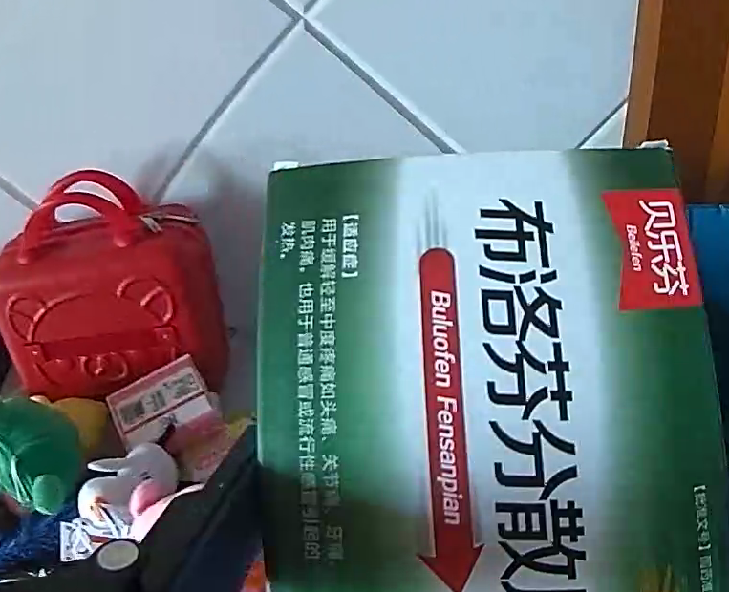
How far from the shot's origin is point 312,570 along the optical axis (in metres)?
0.10

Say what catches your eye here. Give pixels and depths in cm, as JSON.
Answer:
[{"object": "medicine box", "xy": [490, 441], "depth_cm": 9.8}]

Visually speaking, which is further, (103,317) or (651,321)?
(103,317)

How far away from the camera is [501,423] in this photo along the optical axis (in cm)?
9.8

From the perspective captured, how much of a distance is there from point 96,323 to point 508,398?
645 mm

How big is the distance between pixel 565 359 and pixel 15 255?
68.2 cm

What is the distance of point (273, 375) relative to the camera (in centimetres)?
11.0

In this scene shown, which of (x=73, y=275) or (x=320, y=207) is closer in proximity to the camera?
(x=320, y=207)

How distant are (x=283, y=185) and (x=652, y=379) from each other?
8.3 centimetres

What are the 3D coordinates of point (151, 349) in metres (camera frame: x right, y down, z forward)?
(-0.257, 0.065, 0.670)

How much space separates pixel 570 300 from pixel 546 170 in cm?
2.8

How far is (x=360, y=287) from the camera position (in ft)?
0.37

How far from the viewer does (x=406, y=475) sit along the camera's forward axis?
0.10 m

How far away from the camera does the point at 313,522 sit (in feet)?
0.33

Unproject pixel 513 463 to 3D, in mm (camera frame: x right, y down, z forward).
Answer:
(25, 29, 95)

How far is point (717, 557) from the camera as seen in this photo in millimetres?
81

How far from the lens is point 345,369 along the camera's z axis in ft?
0.35

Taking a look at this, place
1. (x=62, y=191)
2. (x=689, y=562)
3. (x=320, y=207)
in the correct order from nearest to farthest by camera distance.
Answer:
1. (x=689, y=562)
2. (x=320, y=207)
3. (x=62, y=191)
